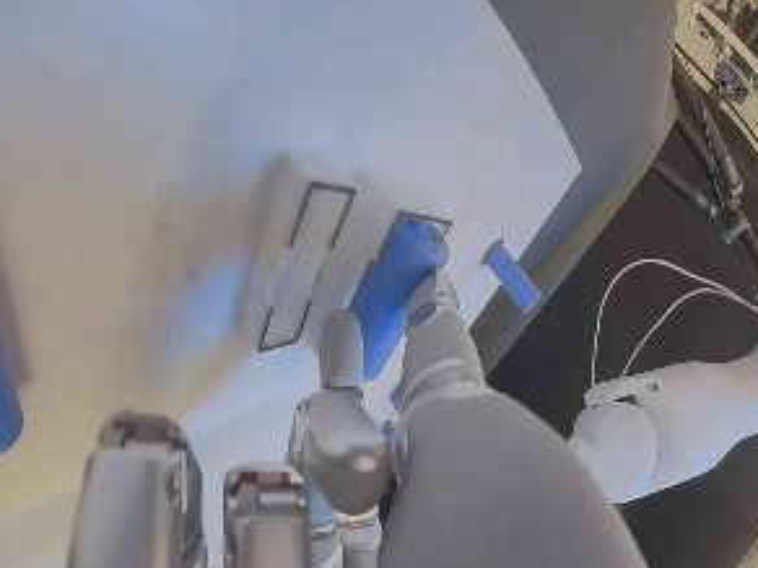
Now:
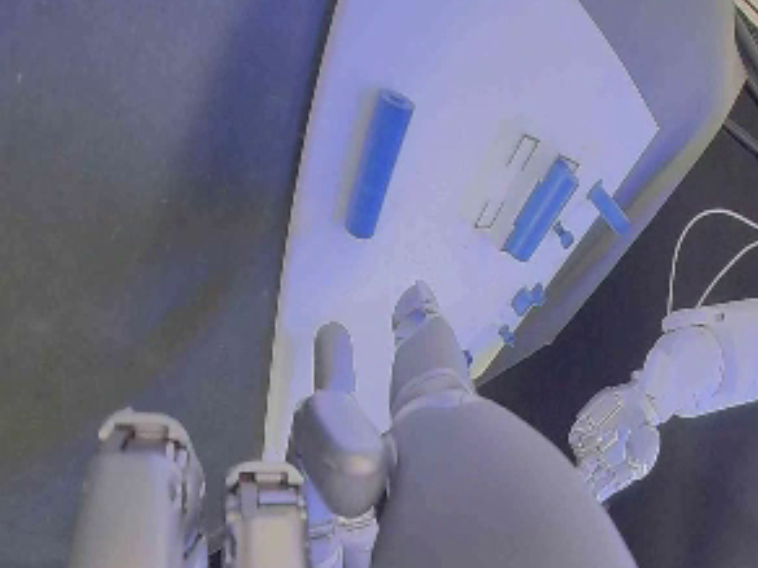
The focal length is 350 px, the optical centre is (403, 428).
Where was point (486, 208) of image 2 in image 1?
[274, 321]
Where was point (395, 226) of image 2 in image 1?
[105, 384]
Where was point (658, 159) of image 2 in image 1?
[579, 207]
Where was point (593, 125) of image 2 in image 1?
[483, 162]
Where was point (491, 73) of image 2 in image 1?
[212, 73]
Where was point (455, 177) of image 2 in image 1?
[199, 282]
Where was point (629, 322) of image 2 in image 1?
[547, 381]
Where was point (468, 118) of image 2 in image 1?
[181, 174]
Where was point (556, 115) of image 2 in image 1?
[407, 144]
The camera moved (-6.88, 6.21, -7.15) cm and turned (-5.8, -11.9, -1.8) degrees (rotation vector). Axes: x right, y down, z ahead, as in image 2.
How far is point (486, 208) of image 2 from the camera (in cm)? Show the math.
Match in image 1: (274, 321)
Lens distortion: too large to triangulate
Depth: about 18.9 cm
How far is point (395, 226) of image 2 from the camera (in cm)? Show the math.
Match in image 1: (105, 384)
Lens distortion: too large to triangulate
Depth: about 17.3 cm
